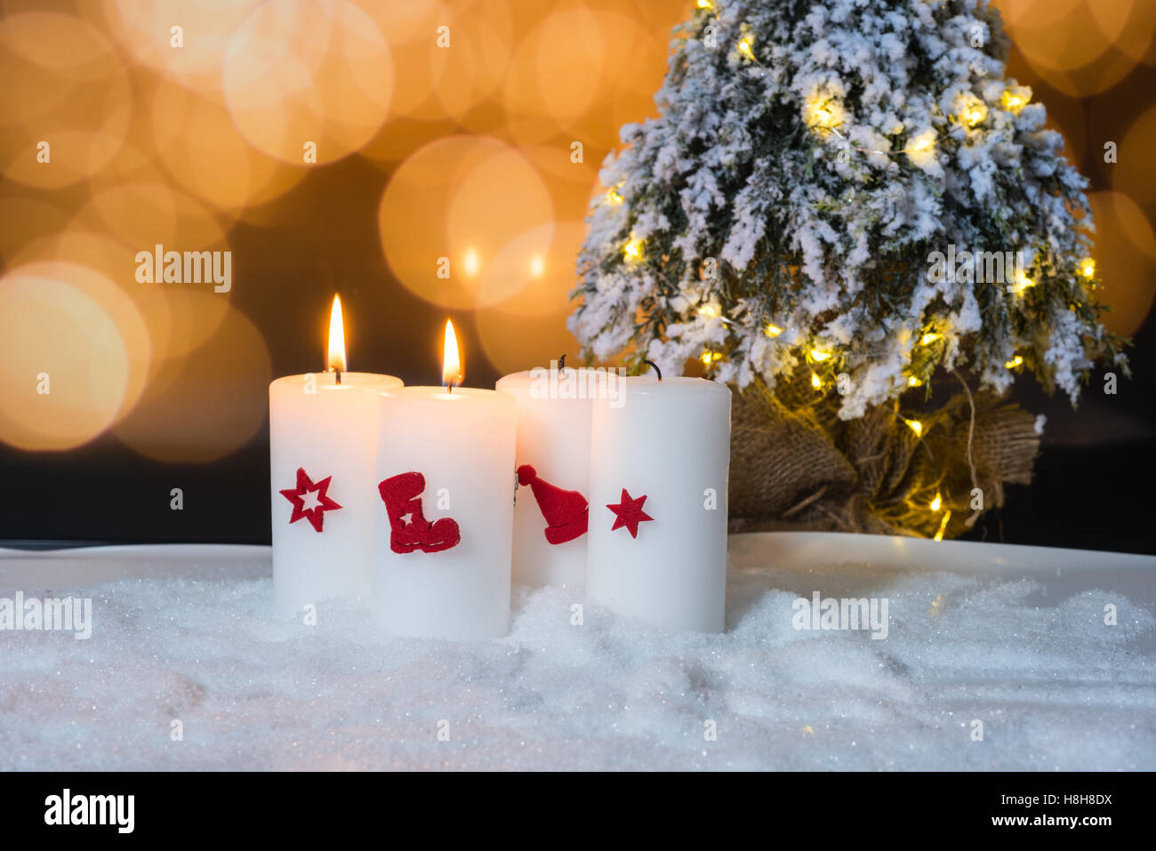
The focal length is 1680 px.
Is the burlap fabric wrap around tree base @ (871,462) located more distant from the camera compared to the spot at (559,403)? yes
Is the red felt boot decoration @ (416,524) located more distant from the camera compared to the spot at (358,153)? no
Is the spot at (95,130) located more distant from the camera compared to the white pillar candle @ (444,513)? yes
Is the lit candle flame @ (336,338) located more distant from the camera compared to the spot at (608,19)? no
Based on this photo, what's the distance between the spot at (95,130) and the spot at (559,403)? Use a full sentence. The distance from the spot at (95,130) to the spot at (559,403) is 600 mm.
